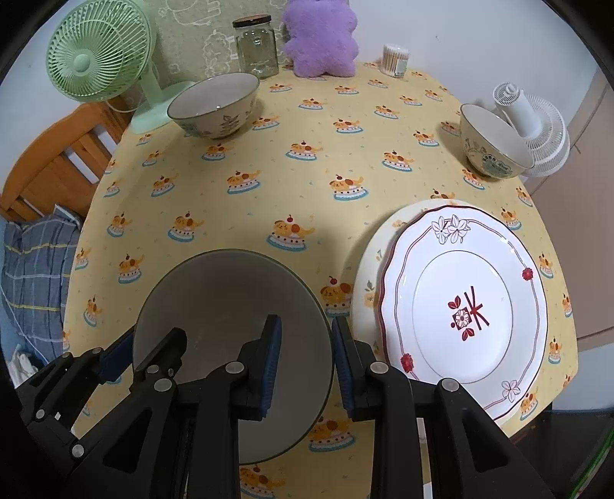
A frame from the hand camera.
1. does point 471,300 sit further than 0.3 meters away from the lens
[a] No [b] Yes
a
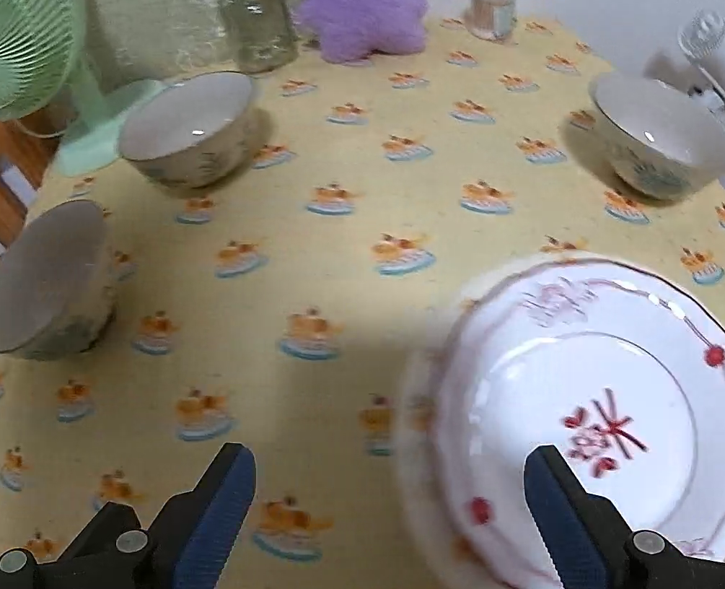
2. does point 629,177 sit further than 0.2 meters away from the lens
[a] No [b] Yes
b
